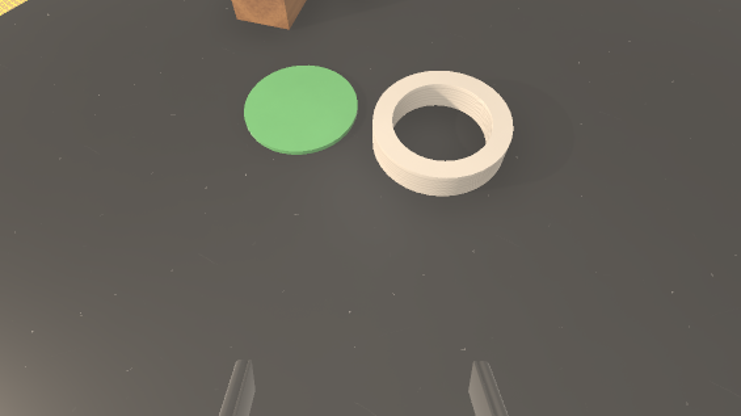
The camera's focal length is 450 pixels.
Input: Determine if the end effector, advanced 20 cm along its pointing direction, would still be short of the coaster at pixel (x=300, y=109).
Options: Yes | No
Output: Yes
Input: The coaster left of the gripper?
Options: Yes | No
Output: Yes
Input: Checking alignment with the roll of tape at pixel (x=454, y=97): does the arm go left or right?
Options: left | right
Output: right
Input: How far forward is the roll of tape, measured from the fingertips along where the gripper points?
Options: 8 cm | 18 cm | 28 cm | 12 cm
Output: 28 cm
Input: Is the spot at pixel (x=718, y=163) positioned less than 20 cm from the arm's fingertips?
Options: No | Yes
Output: No
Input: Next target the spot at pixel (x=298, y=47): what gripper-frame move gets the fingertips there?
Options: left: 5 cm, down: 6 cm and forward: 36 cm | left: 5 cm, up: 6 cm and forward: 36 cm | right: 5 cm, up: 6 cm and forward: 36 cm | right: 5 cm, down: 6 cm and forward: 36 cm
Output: left: 5 cm, up: 6 cm and forward: 36 cm
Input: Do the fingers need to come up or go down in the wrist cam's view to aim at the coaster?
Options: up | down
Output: up
